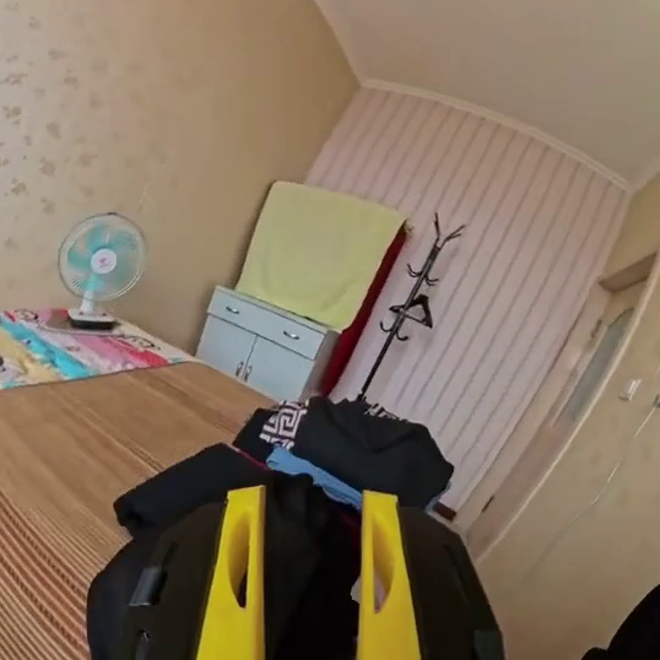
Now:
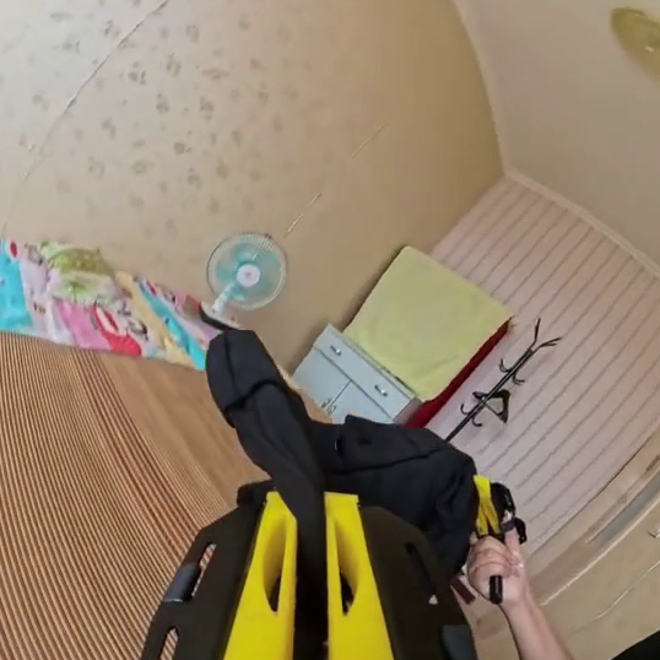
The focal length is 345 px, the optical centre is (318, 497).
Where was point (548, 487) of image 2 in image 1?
[496, 380]
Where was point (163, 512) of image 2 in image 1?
[28, 568]
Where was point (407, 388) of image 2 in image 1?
[319, 323]
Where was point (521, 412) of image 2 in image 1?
[446, 314]
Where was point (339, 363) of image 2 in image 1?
[240, 322]
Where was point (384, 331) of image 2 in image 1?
[277, 274]
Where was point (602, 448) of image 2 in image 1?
[541, 327]
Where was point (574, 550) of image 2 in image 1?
[542, 438]
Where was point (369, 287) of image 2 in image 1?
[249, 235]
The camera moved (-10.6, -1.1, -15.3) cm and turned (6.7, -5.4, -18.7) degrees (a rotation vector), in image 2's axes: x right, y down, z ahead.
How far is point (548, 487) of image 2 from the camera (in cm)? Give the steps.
Same point in image 1: (496, 380)
Lens distortion: too large to triangulate
Depth by eye: about 213.3 cm
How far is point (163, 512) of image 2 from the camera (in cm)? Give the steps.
Same point in image 1: (28, 568)
Lens distortion: too large to triangulate
Depth by eye: about 53.7 cm
